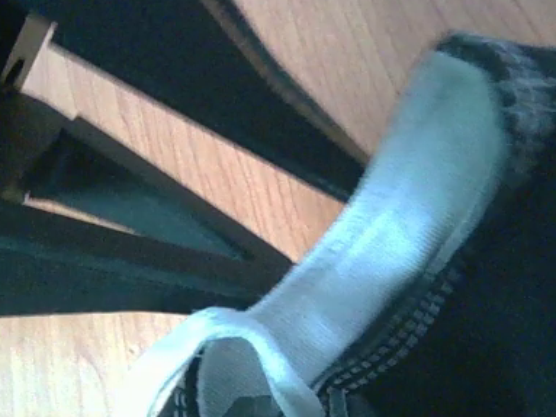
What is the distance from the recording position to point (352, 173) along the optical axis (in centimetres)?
10.1

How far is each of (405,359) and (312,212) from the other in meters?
0.079

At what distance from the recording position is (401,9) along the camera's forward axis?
0.175m

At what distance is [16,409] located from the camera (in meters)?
0.229

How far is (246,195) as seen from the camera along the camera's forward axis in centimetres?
19.0

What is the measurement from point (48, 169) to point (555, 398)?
0.346 feet

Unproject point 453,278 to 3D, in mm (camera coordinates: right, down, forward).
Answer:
(30, 12, 97)

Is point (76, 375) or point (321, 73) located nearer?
point (321, 73)

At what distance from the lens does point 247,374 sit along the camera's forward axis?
0.100 metres

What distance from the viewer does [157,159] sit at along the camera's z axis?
0.726 ft

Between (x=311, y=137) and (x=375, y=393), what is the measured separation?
45 mm

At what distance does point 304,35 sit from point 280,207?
0.061 m

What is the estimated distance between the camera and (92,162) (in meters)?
0.122

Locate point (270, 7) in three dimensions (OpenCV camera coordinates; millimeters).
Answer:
(-3, -73, 209)

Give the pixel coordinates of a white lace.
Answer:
[314,313]

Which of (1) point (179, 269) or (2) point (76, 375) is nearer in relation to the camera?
(1) point (179, 269)

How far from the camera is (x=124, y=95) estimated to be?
0.806 feet

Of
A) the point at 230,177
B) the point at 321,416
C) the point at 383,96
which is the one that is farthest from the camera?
the point at 230,177
